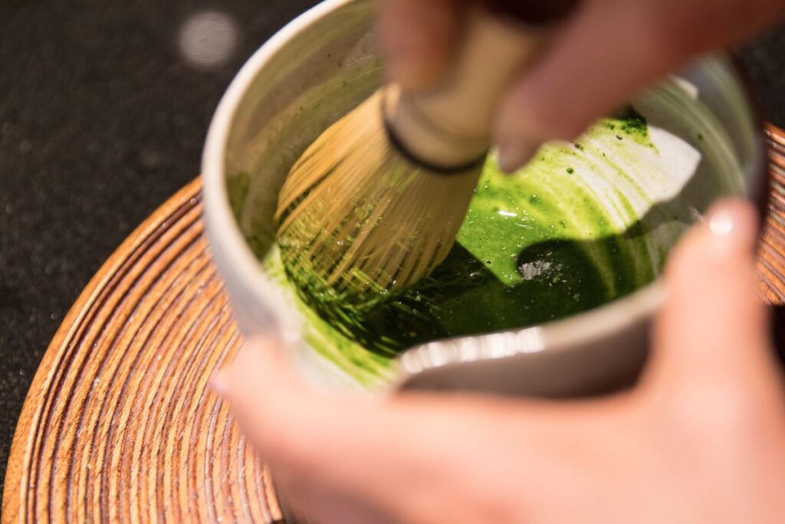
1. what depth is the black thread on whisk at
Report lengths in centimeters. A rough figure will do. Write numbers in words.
thirty-four centimetres
